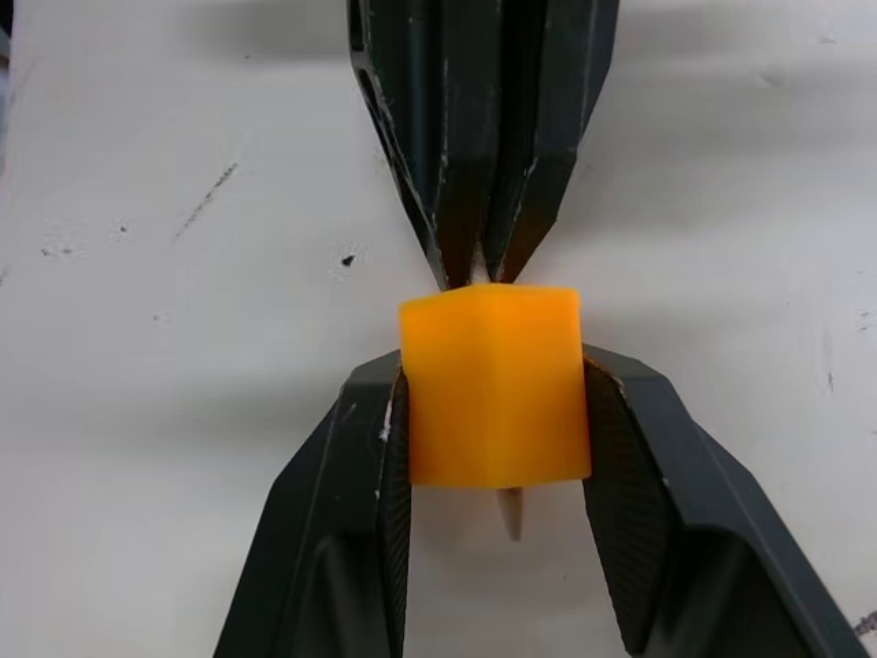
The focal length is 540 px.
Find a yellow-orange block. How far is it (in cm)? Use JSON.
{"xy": [491, 352], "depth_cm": 8.0}
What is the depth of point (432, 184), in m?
0.081
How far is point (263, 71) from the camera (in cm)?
11.8
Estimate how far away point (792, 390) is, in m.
0.104
